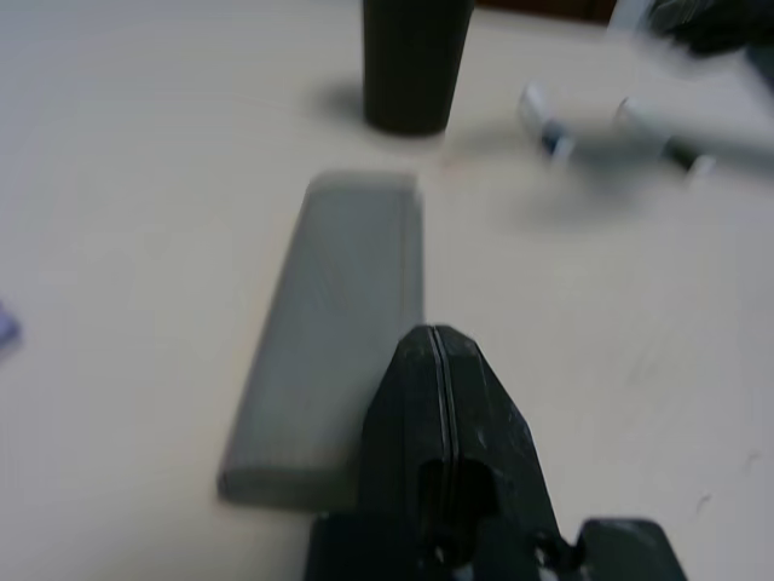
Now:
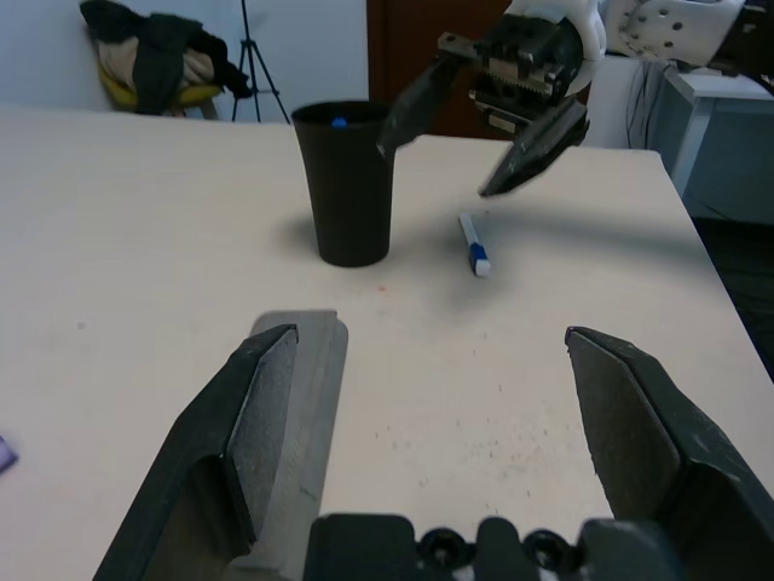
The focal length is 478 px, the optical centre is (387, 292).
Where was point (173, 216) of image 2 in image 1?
[179, 68]
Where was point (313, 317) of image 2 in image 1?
[391, 181]
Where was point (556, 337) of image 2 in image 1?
[662, 228]
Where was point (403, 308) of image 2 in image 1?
[476, 185]
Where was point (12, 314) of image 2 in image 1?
out of view
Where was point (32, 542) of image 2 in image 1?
[53, 431]
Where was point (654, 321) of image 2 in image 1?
[771, 219]
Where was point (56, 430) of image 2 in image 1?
[65, 299]
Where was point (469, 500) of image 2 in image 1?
[598, 404]
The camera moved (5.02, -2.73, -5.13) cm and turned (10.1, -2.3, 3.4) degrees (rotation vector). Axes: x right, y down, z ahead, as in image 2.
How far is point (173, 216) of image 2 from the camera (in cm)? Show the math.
Match in image 1: (179, 68)
Lens distortion: small
With the camera's turn undone = (179, 68) rotated by (-10.1, 2.3, -3.4) degrees = (204, 177)
Parallax in y = 177 − 216 = -39 px
Pixels from centre = 177 − 292 = -115 px
Depth = (focal length × move down − pixels from centre × move ahead) ÷ parallax = (478 × (-2.73) − (-115) × (-5.13)) ÷ (-39) = (-1304.94 − 589.95) ÷ (-39) = -1894.89 ÷ (-39) = 48.6 cm
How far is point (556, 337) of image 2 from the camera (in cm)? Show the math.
Match in image 1: (662, 228)
Lens distortion: small
With the camera's turn undone = (662, 228) rotated by (-10.1, 2.3, -3.4) degrees = (683, 295)
Parallax in x = 683 − 556 = 127 px
Pixels from centre = 683 − 387 = 296 px
Depth = (focal length × move right − pixels from centre × move ahead) ÷ parallax = (478 × 5.02 − 296 × (-5.13)) ÷ 127 = (2399.56 − (-1518.48)) ÷ 127 = 3918.04 ÷ 127 = 30.9 cm
